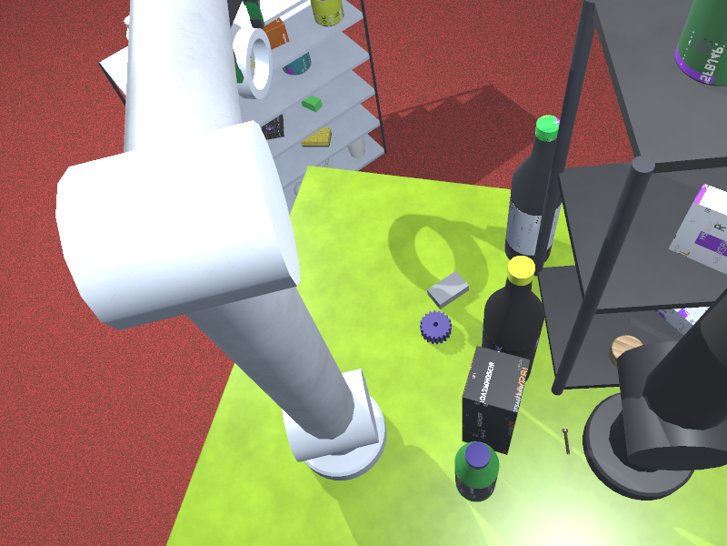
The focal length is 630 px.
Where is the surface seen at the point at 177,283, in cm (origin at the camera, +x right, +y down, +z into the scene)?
(-10.2, 0.6, 34.5)

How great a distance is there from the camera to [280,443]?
951 millimetres

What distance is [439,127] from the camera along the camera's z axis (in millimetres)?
2116

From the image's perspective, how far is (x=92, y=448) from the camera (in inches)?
67.26

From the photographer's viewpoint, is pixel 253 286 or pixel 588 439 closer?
pixel 253 286

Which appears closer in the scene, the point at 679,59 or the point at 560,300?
the point at 679,59

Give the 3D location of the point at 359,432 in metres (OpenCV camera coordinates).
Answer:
(-0.005, 0.207, 0.813)

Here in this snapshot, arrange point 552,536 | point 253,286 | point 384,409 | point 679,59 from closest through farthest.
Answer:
point 253,286 < point 679,59 < point 552,536 < point 384,409

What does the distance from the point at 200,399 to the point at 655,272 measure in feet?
4.380

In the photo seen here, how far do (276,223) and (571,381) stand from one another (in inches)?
27.52

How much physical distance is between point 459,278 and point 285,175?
1015 mm

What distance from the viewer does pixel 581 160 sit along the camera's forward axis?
1969 mm

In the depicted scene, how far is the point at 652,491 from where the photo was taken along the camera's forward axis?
2.678ft

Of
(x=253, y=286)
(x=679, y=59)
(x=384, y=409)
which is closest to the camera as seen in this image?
(x=253, y=286)

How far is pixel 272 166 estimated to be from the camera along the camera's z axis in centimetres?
40.2

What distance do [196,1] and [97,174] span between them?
19.2cm

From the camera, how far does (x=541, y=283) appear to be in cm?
101.3

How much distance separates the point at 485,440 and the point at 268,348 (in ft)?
1.608

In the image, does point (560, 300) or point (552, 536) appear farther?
point (560, 300)

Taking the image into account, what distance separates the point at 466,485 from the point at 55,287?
165.3 cm

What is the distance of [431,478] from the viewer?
896 mm

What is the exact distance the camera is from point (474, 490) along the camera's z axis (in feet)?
2.633

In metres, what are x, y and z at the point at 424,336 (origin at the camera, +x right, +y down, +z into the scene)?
(0.097, 0.100, 0.993)
